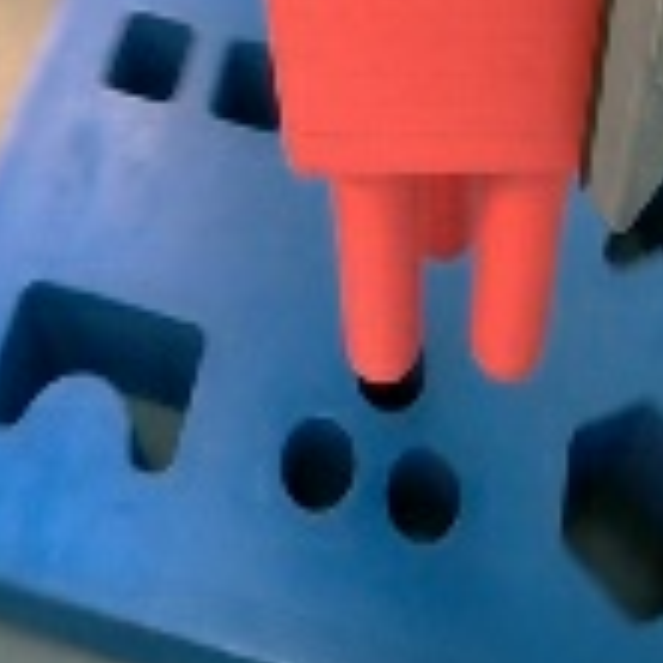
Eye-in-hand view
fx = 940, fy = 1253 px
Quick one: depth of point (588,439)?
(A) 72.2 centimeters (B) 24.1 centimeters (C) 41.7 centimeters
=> B
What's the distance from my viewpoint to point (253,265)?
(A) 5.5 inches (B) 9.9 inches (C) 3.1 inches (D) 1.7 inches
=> B
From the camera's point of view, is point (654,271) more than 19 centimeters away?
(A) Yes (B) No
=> A
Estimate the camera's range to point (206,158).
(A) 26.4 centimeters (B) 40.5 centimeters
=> A
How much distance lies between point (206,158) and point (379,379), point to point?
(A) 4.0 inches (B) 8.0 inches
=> A
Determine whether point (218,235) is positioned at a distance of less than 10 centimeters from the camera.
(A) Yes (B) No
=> B
